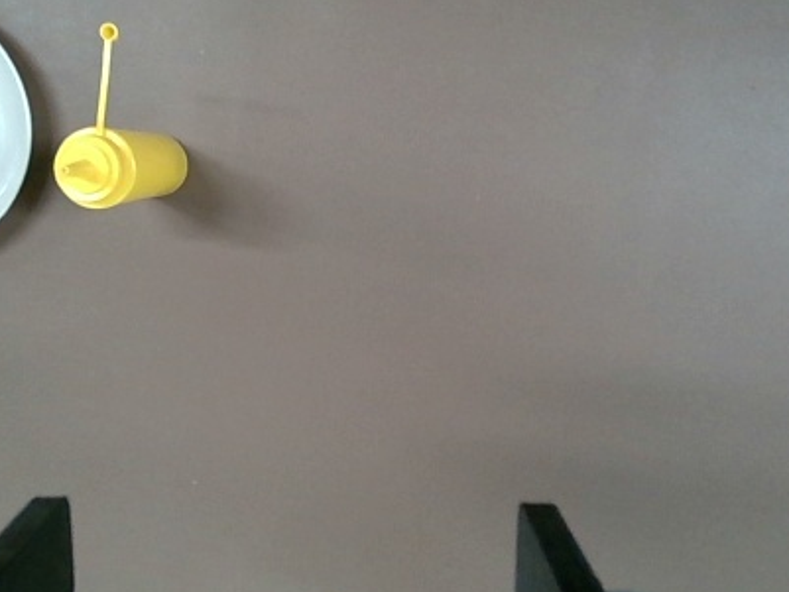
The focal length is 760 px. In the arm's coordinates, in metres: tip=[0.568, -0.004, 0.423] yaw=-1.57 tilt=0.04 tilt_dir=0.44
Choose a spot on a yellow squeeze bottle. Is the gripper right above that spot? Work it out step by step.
Yellow squeeze bottle: pixel (103, 166)
Spot straight below the gripper: (341, 275)
Gap right in the image ≈ -0.131 m
Gap up in the image ≈ 0.082 m
Image right, in the arm's axes = (cos(yaw), sin(yaw)) = (cos(-1.57), sin(-1.57)) = (0.001, -1.000)
Image up, in the arm's axes = (-sin(yaw), cos(yaw)) = (1.000, 0.001)
Move = gap right × image right + gap up × image up = -0.131 × (0.001, -1.000) + 0.082 × (1.000, 0.001) = (0.082, 0.131) m
New position = tip + move = (0.568, -0.004) + (0.082, 0.131) = (0.650, 0.127) m
Length of the move = √(0.082² + 0.131²) = 0.155 m
Lined up (within 0.02 m)? 0.155 ≥ 0.02, so no
